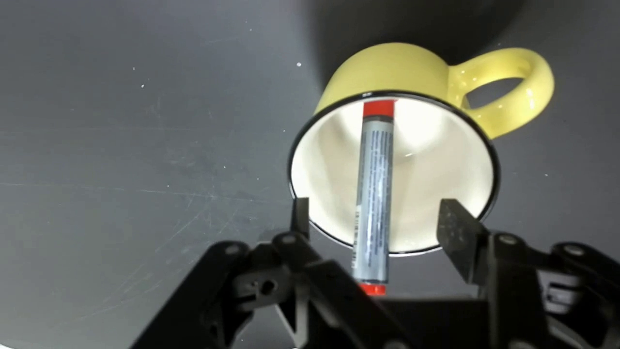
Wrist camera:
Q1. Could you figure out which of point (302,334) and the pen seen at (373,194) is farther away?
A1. It would be the pen seen at (373,194).

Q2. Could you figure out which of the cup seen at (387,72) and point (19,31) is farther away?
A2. It would be point (19,31).

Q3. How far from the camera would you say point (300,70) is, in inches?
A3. Close to 9.4 in.

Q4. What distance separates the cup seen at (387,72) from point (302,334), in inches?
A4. roughly 4.7 in

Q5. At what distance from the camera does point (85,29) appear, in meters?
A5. The camera is 0.246 m from point (85,29).

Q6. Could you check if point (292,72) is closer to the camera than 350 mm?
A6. yes

